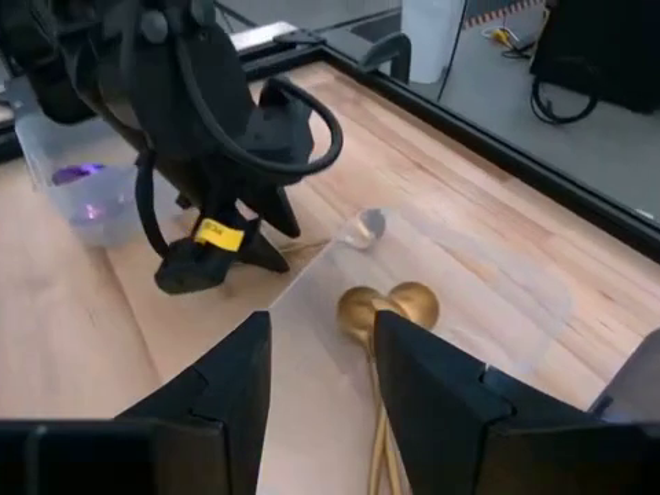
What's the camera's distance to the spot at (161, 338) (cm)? Depth: 33.1 cm.
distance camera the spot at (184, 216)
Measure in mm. Somewhere near 427 mm.
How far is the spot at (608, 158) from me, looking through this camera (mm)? 1918 mm, roughly.
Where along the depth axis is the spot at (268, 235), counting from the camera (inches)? About 16.2 in.
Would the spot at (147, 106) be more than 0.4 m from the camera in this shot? no
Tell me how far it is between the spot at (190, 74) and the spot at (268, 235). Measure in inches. Around 8.6 in.
